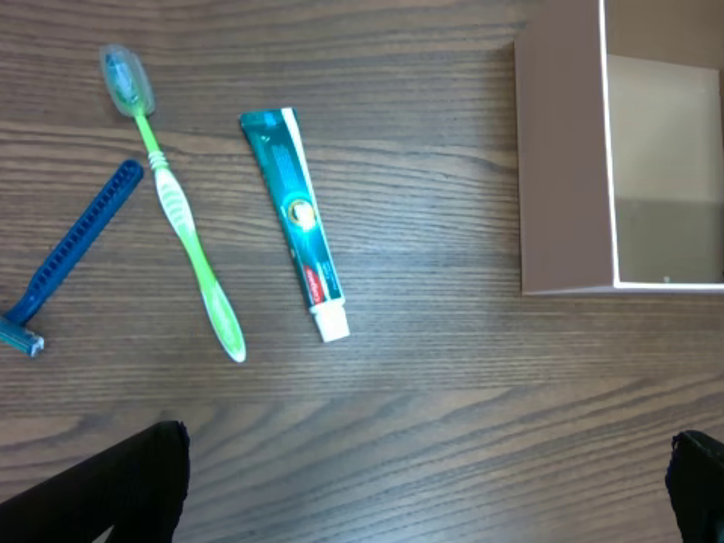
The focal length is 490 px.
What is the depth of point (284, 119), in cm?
29.8
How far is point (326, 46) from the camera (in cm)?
31.6
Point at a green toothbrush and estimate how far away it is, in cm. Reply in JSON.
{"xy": [125, 80], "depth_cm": 26.3}
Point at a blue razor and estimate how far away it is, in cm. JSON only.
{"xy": [5, 326], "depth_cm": 24.3}
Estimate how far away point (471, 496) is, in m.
0.316
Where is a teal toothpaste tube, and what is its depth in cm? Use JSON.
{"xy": [270, 127], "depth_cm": 29.4}
